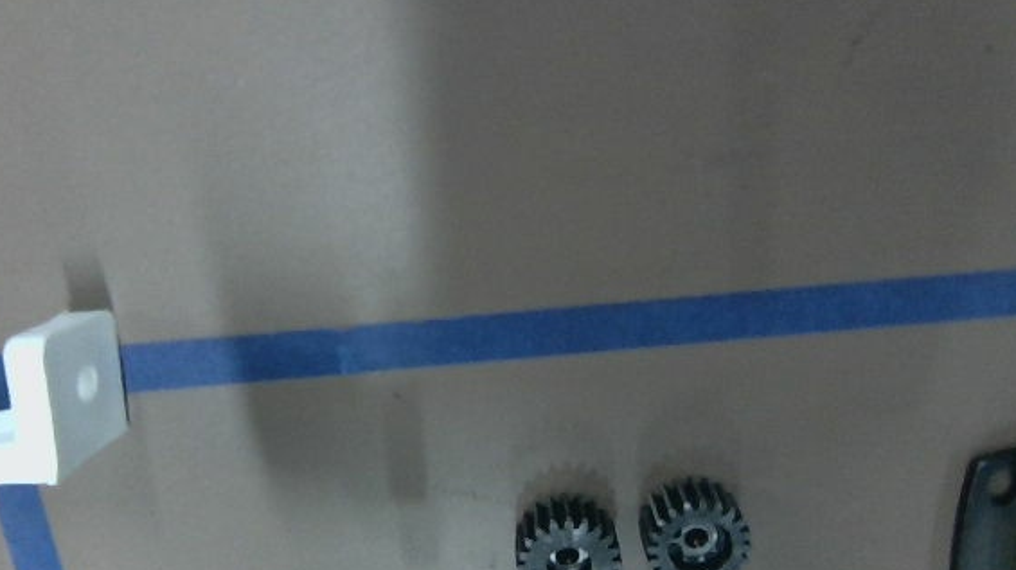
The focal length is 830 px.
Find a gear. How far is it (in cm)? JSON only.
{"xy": [567, 542], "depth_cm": 17.0}
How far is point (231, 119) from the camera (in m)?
0.150
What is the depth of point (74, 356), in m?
0.146
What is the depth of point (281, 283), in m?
0.159
